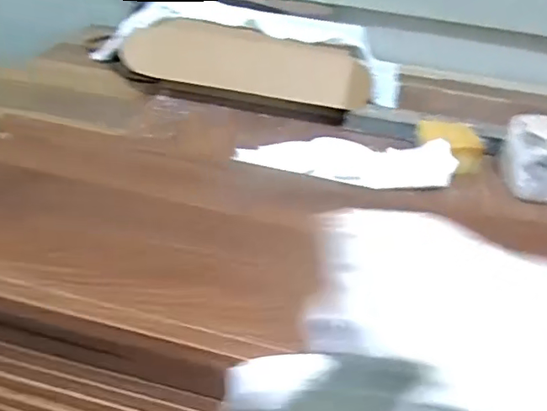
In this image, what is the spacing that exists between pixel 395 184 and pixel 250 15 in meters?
0.463

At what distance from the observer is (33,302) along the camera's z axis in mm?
318

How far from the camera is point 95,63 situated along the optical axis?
1.091 metres

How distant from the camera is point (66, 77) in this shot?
105.1cm

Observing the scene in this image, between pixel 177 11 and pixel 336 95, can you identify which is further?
pixel 177 11

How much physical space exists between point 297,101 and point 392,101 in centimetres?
23.8

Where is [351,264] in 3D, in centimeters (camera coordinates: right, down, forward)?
(3.2, 2.4, 22.3)

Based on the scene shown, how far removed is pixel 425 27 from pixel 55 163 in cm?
137.7

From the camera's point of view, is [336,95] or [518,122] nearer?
[518,122]

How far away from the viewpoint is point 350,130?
0.979 m

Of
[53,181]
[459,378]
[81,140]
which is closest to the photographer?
[459,378]

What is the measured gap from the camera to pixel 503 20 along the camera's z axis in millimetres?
2184

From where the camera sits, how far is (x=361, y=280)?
0.724 ft

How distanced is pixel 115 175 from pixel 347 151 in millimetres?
467

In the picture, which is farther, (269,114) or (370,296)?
(269,114)

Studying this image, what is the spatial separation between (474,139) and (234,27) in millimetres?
491

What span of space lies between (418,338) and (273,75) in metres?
0.849

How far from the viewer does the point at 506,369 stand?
190 millimetres

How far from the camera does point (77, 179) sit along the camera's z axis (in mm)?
458

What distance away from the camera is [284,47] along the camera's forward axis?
1015 millimetres

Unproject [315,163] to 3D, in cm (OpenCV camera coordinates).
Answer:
(6.4, -6.4, 82.6)

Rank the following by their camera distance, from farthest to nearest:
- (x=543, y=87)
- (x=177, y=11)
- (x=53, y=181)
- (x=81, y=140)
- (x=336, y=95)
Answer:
(x=543, y=87), (x=177, y=11), (x=336, y=95), (x=81, y=140), (x=53, y=181)

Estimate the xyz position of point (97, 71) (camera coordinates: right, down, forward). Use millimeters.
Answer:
(-349, -265, 1071)
